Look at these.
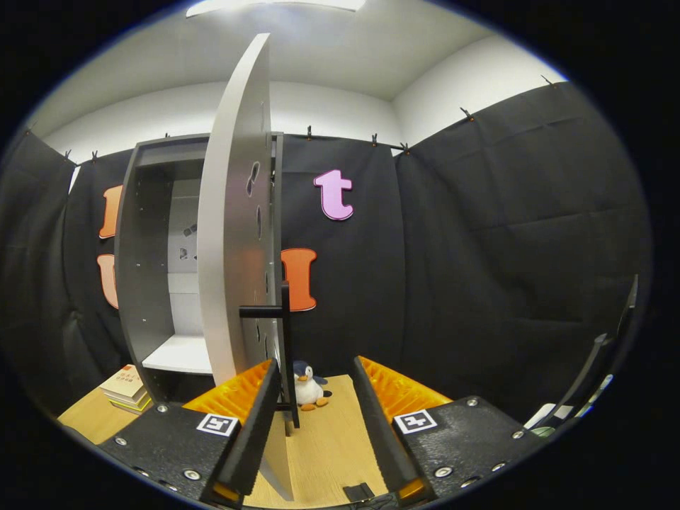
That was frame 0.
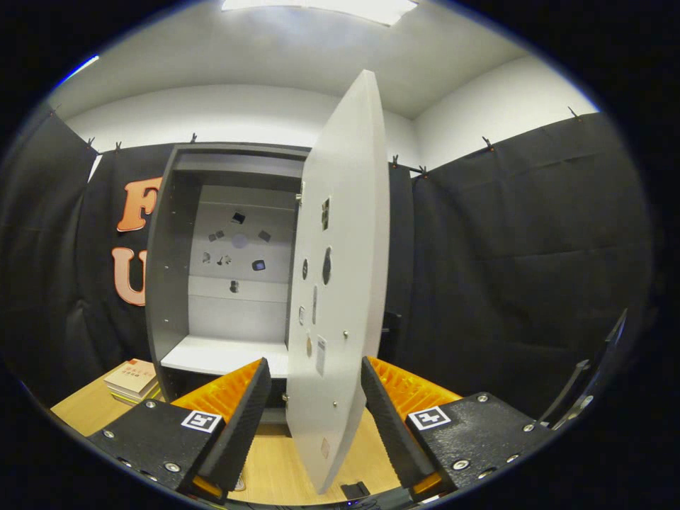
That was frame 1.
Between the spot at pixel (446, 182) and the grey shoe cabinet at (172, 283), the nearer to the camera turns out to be the grey shoe cabinet at (172, 283).
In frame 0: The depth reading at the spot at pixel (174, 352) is 43.8 centimetres.
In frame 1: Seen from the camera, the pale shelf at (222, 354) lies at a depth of 52.8 centimetres.
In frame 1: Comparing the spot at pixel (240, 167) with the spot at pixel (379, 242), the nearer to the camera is the spot at pixel (379, 242).
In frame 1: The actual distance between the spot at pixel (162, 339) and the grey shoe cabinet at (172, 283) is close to 18.0 centimetres.
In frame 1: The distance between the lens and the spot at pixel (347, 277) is 20.5 centimetres.
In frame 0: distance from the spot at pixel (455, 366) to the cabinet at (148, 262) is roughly 121.3 centimetres
